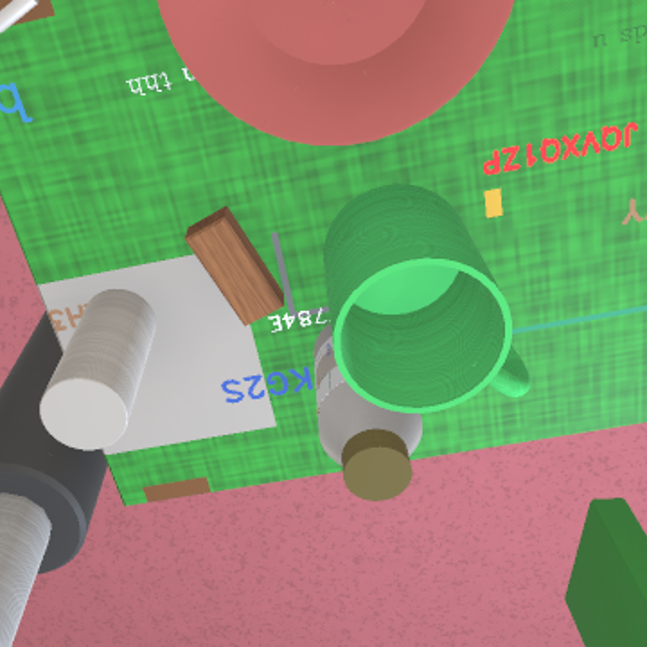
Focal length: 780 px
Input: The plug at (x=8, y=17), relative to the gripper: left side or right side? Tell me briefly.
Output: Easy: left.
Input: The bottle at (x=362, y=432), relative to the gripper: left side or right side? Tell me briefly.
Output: Easy: right.
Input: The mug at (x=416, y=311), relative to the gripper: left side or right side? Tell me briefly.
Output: Easy: right.
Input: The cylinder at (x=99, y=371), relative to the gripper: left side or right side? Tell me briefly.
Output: Easy: left.
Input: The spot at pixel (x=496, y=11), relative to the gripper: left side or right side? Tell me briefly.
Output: Easy: right.
